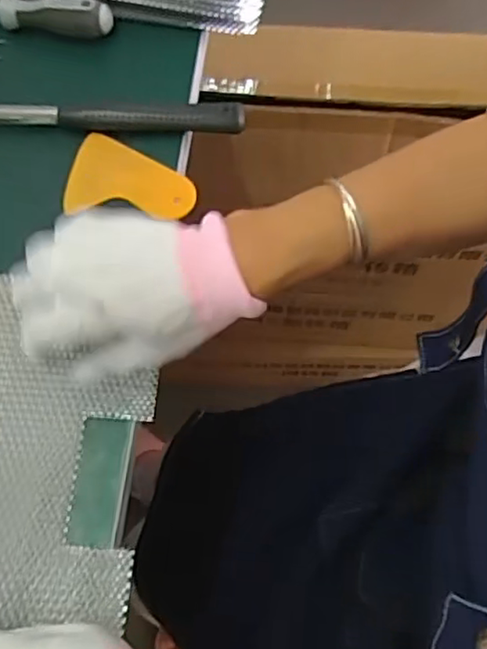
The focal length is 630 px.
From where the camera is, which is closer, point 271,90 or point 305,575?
point 305,575

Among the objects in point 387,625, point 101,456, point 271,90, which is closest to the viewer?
point 101,456

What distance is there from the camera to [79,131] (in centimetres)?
46.2

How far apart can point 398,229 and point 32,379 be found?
0.237 meters

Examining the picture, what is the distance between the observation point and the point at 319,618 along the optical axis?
48.6 centimetres

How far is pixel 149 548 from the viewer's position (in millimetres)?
571

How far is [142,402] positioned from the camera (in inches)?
15.16

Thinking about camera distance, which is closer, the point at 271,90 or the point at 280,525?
the point at 280,525

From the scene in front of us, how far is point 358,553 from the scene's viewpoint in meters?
0.480

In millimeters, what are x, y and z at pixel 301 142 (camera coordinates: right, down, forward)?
(51, -161, 562)

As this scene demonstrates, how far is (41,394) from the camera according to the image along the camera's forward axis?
0.388 m

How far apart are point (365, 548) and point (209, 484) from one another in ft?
0.523

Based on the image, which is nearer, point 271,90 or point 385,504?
point 385,504

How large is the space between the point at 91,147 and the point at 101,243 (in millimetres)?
143

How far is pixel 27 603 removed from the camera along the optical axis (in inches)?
13.54

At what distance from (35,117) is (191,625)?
0.430 metres

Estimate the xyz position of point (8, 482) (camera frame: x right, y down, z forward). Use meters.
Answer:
(-0.140, 0.095, 0.374)

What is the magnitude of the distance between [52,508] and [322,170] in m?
0.379

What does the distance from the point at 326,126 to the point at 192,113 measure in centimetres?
14.8

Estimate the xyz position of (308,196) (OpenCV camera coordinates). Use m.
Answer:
(0.037, -0.073, 0.360)

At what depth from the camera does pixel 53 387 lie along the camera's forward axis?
1.274ft

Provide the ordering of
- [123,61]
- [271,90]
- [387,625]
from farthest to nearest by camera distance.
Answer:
[271,90], [123,61], [387,625]

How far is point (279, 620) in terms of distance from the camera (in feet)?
1.650
